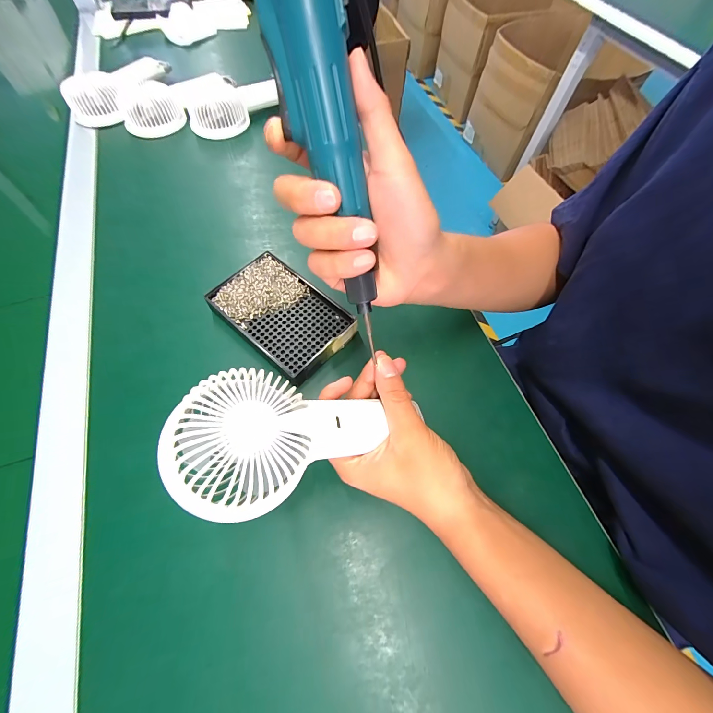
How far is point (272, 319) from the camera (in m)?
0.312
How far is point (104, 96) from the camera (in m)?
0.469
